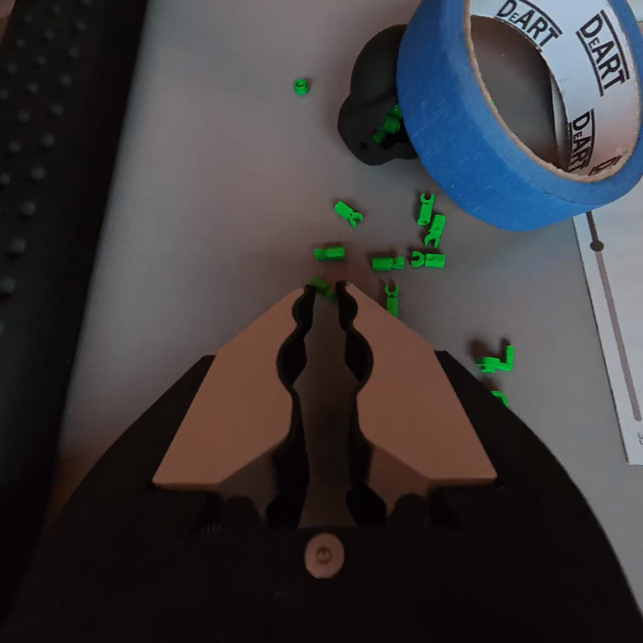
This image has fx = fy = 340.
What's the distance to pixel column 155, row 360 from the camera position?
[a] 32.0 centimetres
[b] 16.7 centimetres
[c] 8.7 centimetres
[b] 16.7 centimetres
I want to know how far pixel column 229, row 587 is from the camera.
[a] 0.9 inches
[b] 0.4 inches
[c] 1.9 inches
[c] 1.9 inches
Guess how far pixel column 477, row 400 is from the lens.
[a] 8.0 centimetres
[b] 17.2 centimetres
[a] 8.0 centimetres
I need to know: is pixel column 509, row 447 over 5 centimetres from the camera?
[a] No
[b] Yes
[b] Yes
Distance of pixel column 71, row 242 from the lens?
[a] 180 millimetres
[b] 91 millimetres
[a] 180 millimetres
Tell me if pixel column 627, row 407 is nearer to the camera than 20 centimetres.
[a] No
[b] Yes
[b] Yes
